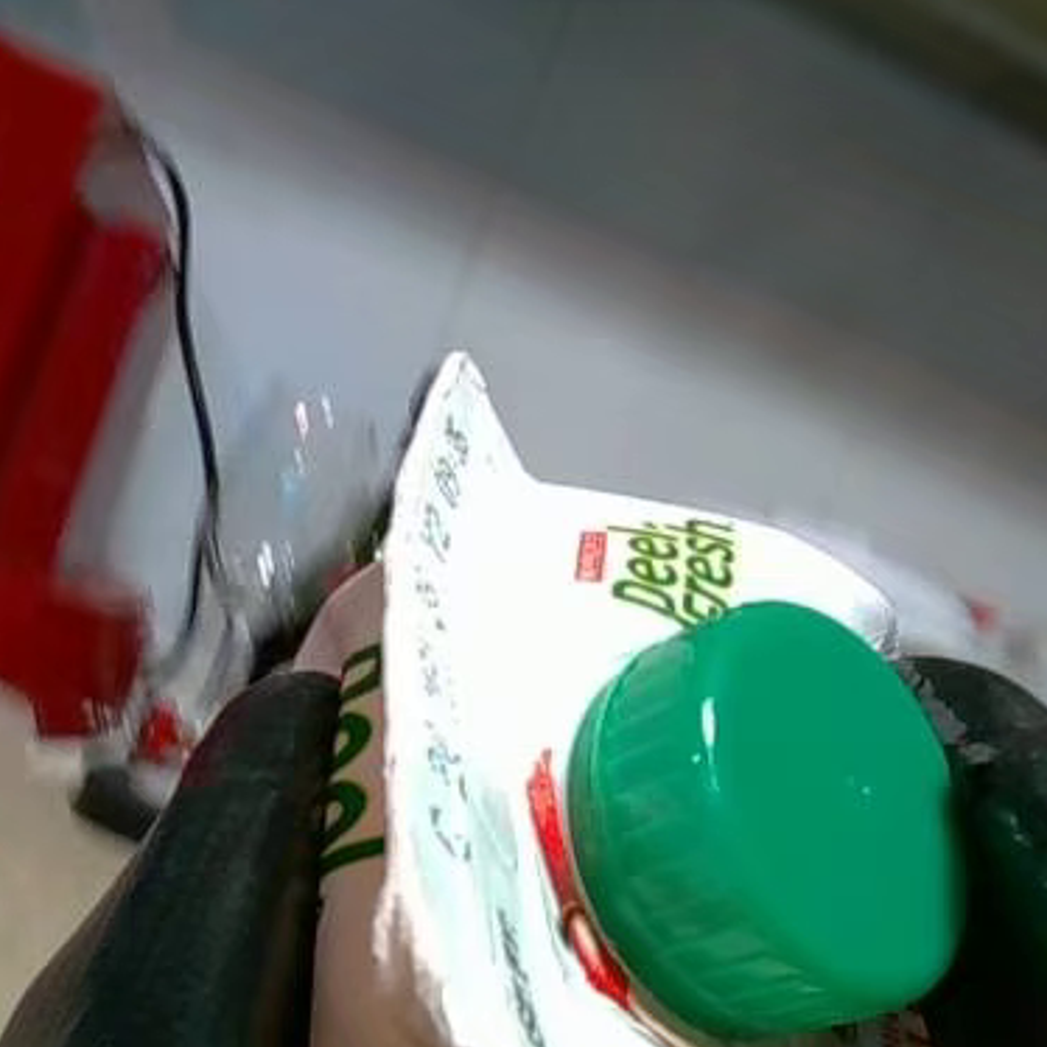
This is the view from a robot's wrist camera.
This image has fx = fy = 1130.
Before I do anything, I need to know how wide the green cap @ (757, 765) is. My estimate is 2.6 centimetres.
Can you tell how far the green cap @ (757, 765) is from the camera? Its depth is about 6.9 centimetres.
